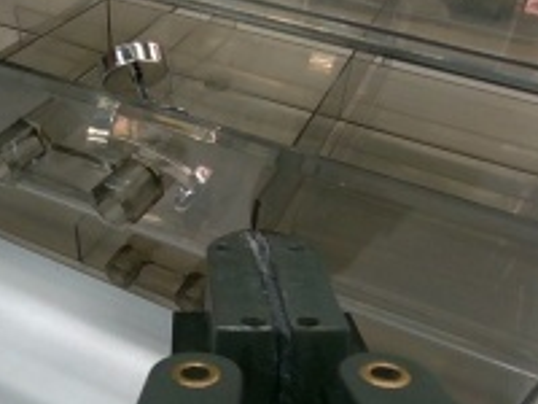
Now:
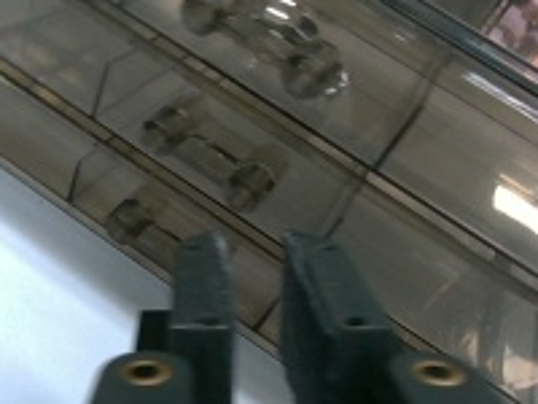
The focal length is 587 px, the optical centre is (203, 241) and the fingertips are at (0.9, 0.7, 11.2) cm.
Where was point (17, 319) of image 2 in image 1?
[49, 373]
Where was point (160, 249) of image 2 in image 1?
[162, 281]
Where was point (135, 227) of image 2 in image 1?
[132, 270]
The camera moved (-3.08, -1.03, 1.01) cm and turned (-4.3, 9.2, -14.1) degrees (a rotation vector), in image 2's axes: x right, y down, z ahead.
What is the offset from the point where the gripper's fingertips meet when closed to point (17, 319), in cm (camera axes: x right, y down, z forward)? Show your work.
Match in image 1: (49, 373)
Lens distortion: small
Corrected for the turn = (49, 373) rotated by (4.3, -9.2, 14.1) degrees = (-78, 279)
Disparity in x = -78 - 17 = -95 px
Pixels from centre = -78 - 203 = -281 px
Depth = (focal length · move right - pixels from centre · move ahead) / disparity = (587 · (-3.08) - (-281) · 1.01) / (-95) = (-1807.96 - (-283.81)) / (-95) = -1524.15 / (-95) = 16.0 cm
Right of the camera = (x - centre x) · depth / focal length = (17 - 203) · 16.0 / 587 = -5.1 cm
Down from the camera = (y - centre y) · depth / focal length = (319 - 241) · 16.0 / 587 = 2.1 cm
From the fingertips = (right, down, depth) - fingertips = (-5.1, 2.1, 16.0) - (0.9, 0.7, 11.2) = (-6.0, 1.4, 4.8) cm
Would closing now pinch that exact spot? no
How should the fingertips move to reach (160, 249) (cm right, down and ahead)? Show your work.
Match in image 1: (162, 281)
Lens distortion: small
Corrected for the turn = (162, 281) rotated by (4.3, -9.2, 14.1) degrees = (63, 214)
Disparity in x = 63 - 160 = -97 px
Pixels from centre = 63 - 203 = -140 px
Depth = (focal length · move right - pixels from centre · move ahead) / disparity = (587 · (-3.08) - (-140) · 1.01) / (-97) = (-1807.96 - (-141.4)) / (-97) = -1666.56 / (-97) = 17.2 cm
Right of the camera = (x - centre x) · depth / focal length = (160 - 203) · 17.2 / 587 = -1.3 cm
Down from the camera = (y - centre y) · depth / focal length = (249 - 241) · 17.2 / 587 = 0.2 cm
From the fingertips = (right, down, depth) - fingertips = (-1.3, 0.2, 17.2) - (0.9, 0.7, 11.2) = (-2.2, -0.5, 6.0) cm
Would closing now pinch that exact spot? no
